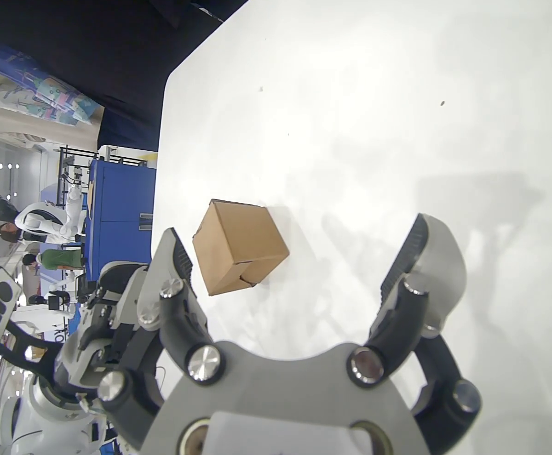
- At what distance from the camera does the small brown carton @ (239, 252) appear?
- About 23.9 centimeters.
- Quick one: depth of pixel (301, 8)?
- About 25.8 centimeters.
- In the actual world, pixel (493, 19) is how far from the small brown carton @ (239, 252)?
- About 28.4 centimeters.
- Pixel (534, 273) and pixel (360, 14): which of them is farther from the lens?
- Pixel (360, 14).
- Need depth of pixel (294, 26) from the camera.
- About 26.8 centimeters.
